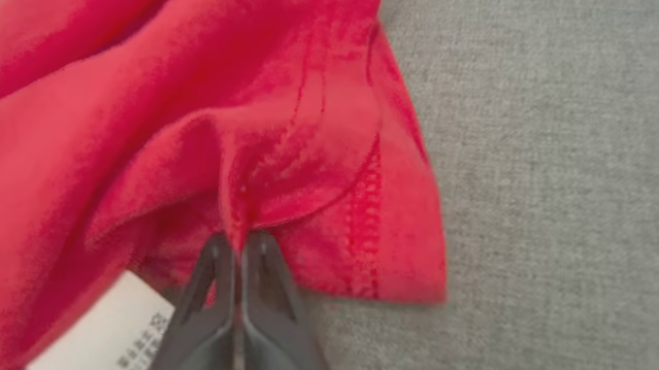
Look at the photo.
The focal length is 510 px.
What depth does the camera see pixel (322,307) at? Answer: approximately 11.1 centimeters
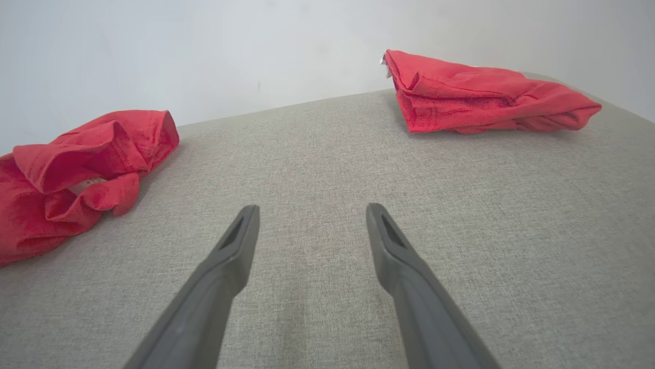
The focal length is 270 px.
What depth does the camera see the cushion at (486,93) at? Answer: approximately 23.4 centimeters
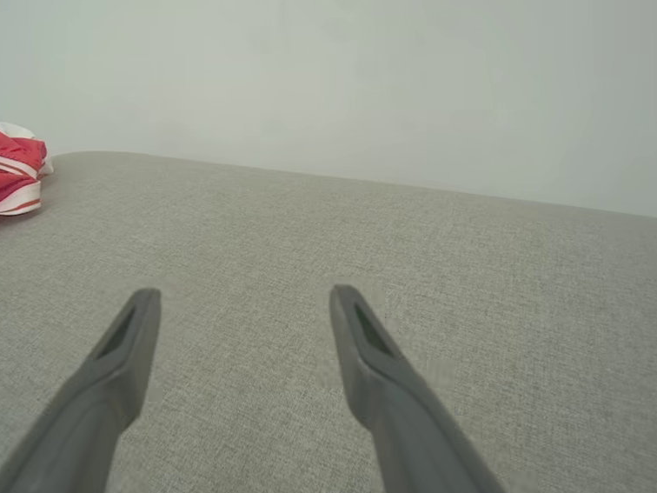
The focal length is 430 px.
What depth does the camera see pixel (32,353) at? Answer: approximately 21.4 centimeters
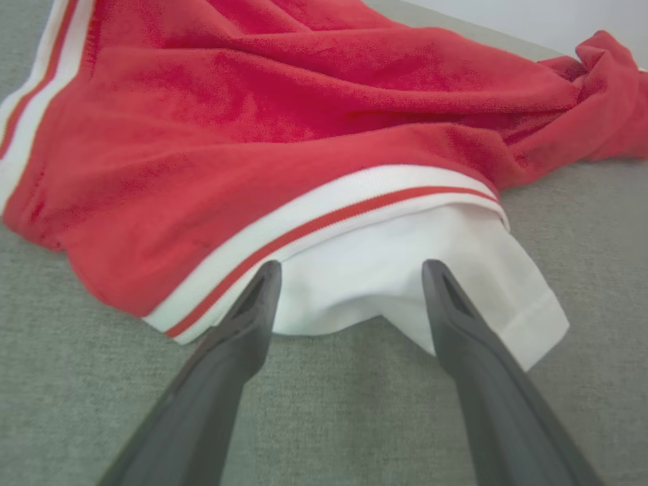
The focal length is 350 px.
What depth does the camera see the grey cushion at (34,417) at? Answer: approximately 9.8 centimeters
